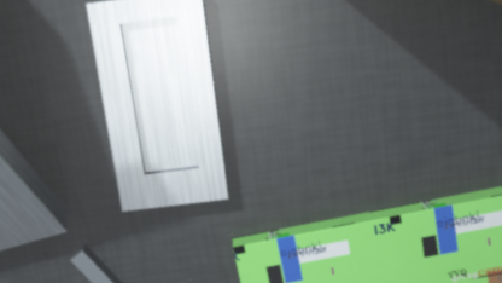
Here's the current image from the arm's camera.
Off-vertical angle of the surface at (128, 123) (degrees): 89
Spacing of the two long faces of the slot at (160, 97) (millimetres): 28
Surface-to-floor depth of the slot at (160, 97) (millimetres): 4
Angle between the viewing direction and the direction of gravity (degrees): 15
